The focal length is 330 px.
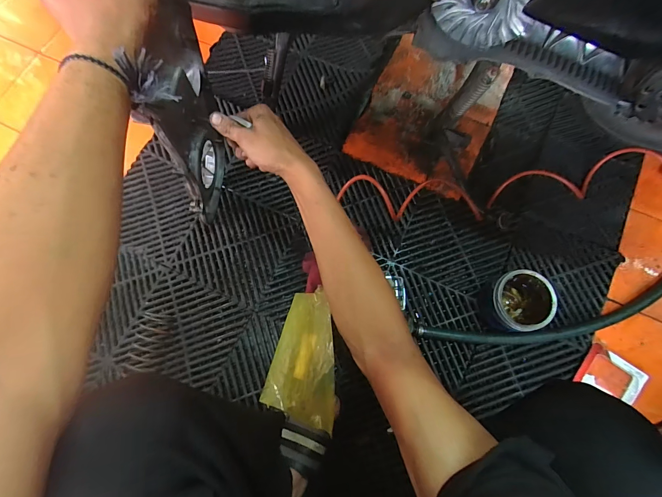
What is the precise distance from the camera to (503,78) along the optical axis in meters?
0.742

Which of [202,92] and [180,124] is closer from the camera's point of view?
[180,124]

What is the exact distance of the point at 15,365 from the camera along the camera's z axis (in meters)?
0.156

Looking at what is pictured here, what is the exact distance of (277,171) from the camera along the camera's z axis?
40.9 centimetres

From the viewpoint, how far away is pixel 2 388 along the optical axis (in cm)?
14.9

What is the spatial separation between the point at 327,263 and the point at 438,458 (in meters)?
0.231

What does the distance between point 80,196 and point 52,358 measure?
9.2cm

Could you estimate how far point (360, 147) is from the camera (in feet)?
2.320

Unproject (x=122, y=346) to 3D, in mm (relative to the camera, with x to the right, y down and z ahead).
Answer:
(-399, 188, 637)

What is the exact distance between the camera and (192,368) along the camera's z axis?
609 millimetres

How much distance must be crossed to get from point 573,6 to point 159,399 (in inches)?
18.51

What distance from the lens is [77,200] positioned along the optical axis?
195mm

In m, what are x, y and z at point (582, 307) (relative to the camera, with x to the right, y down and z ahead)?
(0.467, 0.109, 0.594)

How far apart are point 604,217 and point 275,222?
66.9cm

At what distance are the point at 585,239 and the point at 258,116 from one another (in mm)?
653

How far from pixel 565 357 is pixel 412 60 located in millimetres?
707

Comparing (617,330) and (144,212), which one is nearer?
(617,330)

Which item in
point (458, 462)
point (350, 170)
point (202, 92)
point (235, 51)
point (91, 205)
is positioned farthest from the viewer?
point (235, 51)

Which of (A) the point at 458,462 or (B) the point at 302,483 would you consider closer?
(A) the point at 458,462

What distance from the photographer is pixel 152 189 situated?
72.4 cm

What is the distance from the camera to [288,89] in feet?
2.535

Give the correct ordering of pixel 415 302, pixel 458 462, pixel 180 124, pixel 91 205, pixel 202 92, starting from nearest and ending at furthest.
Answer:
pixel 91 205 < pixel 458 462 < pixel 180 124 < pixel 202 92 < pixel 415 302

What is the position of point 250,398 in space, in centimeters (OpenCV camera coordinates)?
(-14.4, 26.9, 58.9)
